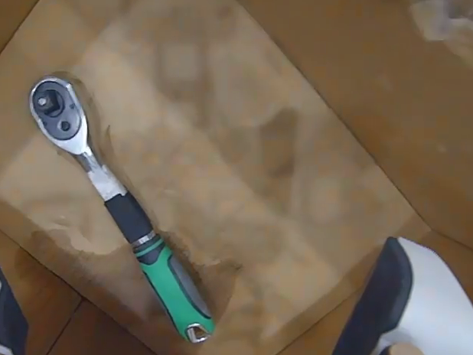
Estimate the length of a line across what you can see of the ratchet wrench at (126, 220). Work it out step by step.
Physical size ≈ 20.1 cm
Opposite edges: (40, 80), (201, 342)
Apparent size = √((201 - 40)² + (342 - 80)²) = 308 px
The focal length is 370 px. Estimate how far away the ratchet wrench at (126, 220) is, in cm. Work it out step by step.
Distance = focal length × physical size / apparent size = 370 × 20.1 / 308 = 24.1 cm
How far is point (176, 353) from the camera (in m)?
0.296
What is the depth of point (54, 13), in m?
0.215
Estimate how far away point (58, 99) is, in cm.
21.4
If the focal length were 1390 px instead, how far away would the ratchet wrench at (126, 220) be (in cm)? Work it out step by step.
Distance = focal length × physical size / apparent size = 1390 × 20.1 / 308 = 90.7 cm
